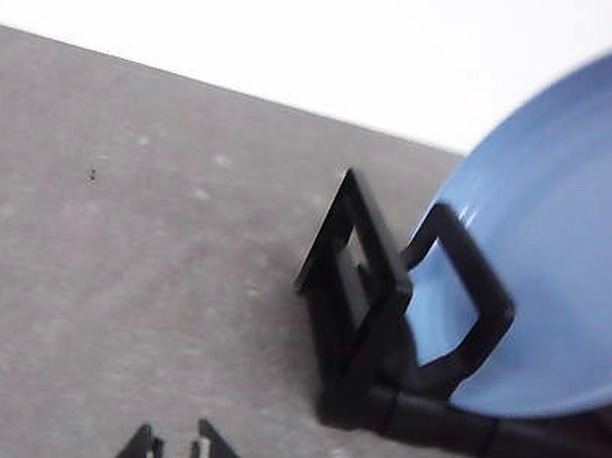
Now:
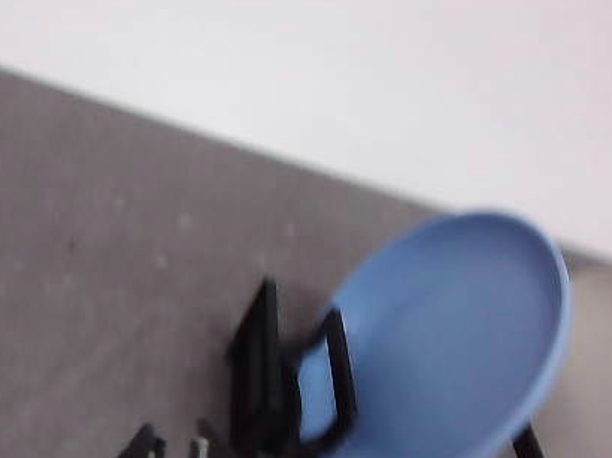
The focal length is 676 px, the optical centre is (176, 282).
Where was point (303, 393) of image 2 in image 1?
[408, 315]
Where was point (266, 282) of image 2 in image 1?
[353, 175]
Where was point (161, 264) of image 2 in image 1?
[202, 197]
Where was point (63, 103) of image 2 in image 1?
[69, 56]
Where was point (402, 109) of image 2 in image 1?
[452, 46]
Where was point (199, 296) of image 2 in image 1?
[251, 228]
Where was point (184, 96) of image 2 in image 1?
[205, 46]
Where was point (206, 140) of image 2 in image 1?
[232, 96]
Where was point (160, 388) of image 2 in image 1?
[221, 316]
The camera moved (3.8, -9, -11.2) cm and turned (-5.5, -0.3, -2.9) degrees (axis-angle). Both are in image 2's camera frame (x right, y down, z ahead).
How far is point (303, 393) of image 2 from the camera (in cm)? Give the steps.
Match in image 1: (408, 315)
Lens distortion: small
With the camera's turn undone = (408, 315) rotated by (5.5, 0.3, 2.9) degrees = (411, 262)
Shift in y = 262 - 393 = -131 px
Pixels from centre = 262 - 282 = -20 px
Depth = (focal length × move down - pixels from centre × move ahead) / shift = (676 × (-9) - (-20) × (-11.2)) / (-131) = (-6084 - 224) / (-131) = -6308 / (-131) = 48.2 cm
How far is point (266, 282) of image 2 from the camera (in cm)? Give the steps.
Match in image 1: (353, 175)
Lens distortion: small
With the camera's turn undone = (353, 175) rotated by (5.5, 0.3, 2.9) degrees = (367, 117)
Shift in y = 117 - 282 = -165 px
Pixels from centre = 117 - 282 = -165 px
Depth = (focal length × move down - pixels from centre × move ahead) / shift = (676 × (-9) - (-165) × (-11.2)) / (-165) = (-6084 - 1848) / (-165) = -7932 / (-165) = 48.1 cm
